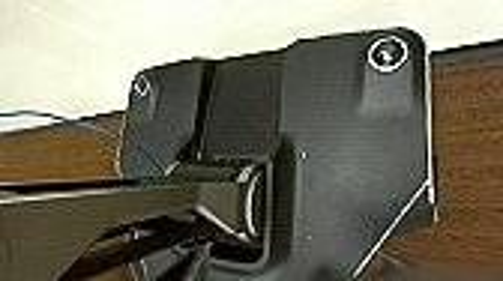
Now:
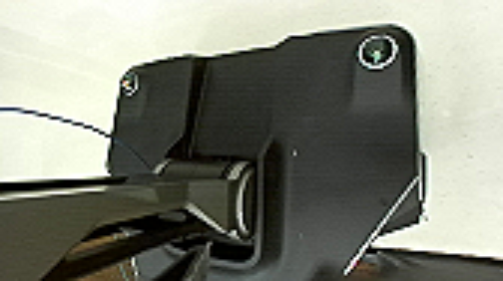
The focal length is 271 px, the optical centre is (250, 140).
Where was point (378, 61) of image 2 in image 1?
[388, 64]
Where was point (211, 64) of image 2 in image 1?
[219, 67]
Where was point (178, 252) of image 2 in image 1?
[184, 252]
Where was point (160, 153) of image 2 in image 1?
[169, 156]
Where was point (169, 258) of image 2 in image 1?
[178, 259]
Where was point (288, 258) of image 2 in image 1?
[298, 261]
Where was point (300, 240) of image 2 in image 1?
[310, 243]
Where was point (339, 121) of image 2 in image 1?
[349, 123]
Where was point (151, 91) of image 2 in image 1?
[160, 94]
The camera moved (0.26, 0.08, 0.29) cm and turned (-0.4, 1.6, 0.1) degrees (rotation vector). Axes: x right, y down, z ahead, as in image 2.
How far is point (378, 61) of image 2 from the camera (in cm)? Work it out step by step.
Same point in image 1: (388, 64)
Lens distortion: small
With the camera's turn undone = (388, 64) rotated by (0.4, -1.6, -0.1) degrees = (379, 63)
Parallax in y = 63 - 61 = 2 px, too small to triangulate
Estimated depth ~ 41.6 cm
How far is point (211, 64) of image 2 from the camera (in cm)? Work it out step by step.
Same point in image 1: (219, 67)
Lens distortion: small
With the camera's turn undone = (219, 67) rotated by (0.4, -1.6, -0.1) degrees = (211, 65)
Parallax in y = 65 - 64 = 1 px, too small to triangulate
Estimated depth ~ 61.9 cm
